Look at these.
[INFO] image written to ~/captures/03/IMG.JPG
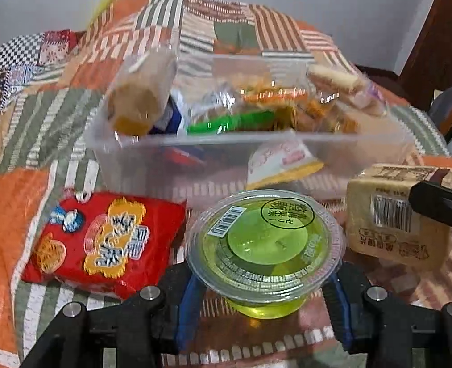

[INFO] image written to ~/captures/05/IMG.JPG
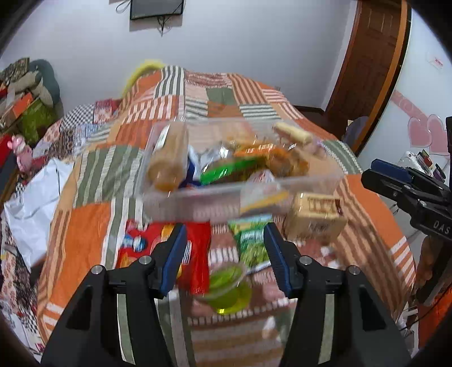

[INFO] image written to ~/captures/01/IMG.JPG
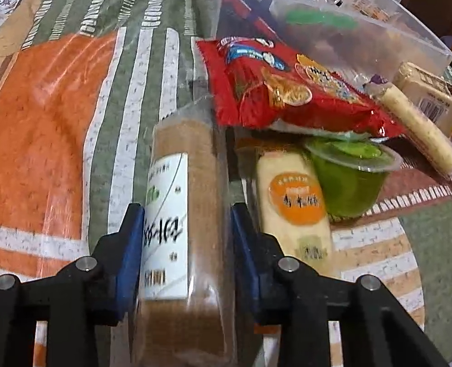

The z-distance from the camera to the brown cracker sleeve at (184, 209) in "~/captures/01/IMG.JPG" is 92 millimeters.
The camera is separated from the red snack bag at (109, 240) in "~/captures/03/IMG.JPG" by 164 millimeters.
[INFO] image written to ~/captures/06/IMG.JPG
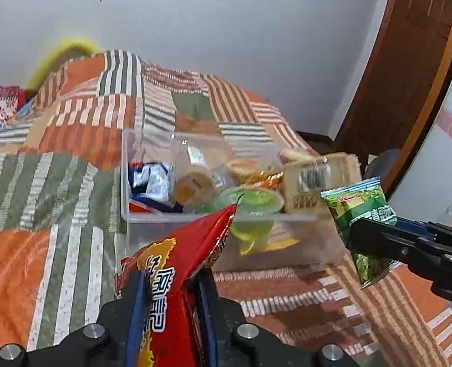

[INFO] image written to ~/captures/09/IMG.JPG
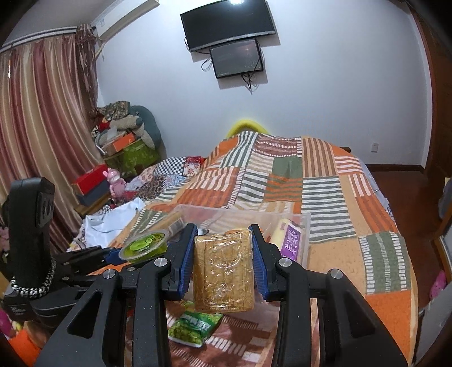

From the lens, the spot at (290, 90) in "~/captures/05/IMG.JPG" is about 1707 millimeters away.
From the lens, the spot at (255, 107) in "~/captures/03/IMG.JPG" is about 226 millimeters away.
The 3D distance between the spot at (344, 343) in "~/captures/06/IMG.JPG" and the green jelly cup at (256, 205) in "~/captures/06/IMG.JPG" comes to 154 millimeters.
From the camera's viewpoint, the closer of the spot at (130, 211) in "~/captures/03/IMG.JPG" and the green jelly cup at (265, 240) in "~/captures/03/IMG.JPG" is the green jelly cup at (265, 240) in "~/captures/03/IMG.JPG".
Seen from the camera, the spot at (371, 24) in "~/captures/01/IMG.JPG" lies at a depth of 166 millimeters.
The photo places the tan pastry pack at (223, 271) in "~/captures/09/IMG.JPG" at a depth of 97 millimeters.
